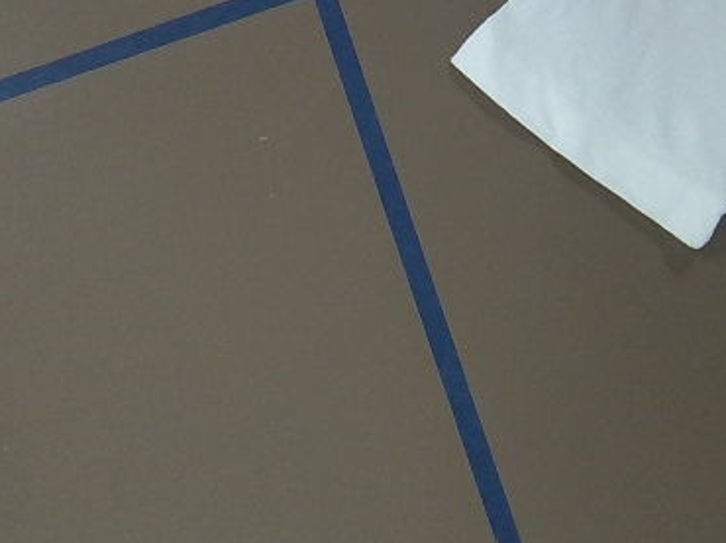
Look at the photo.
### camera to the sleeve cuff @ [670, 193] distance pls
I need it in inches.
Around 15.1 in

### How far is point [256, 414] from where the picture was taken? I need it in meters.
Around 0.391 m

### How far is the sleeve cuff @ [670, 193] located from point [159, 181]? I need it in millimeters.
Around 219 mm

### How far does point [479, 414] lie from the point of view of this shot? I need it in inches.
Around 15.2 in

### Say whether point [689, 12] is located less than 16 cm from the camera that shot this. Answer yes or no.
No

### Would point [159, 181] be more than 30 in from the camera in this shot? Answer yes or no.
No

